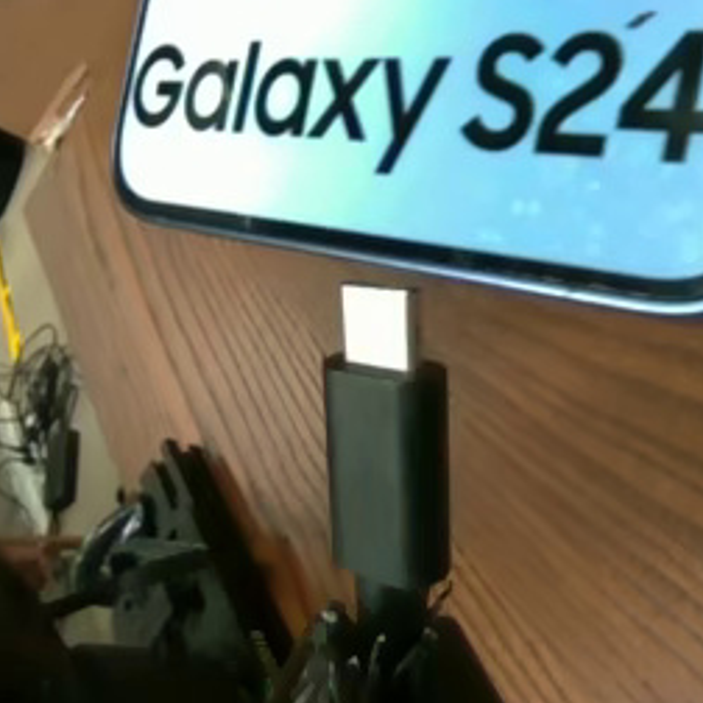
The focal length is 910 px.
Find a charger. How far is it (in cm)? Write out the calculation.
Location: (389, 461)
Opposite edges: (384, 288), (389, 586)
Size in the image = √((389 - 384)² + (586 - 288)²) = 298 px
Physical size ≈ 2.9 cm
Distance = focal length · physical size / size in the image = 910 · 2.9 / 298 = 8.9 cm
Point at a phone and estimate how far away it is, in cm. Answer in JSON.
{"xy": [500, 29], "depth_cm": 6.7}
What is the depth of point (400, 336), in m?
0.088
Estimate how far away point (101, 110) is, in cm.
68.4
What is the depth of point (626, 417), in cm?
27.8
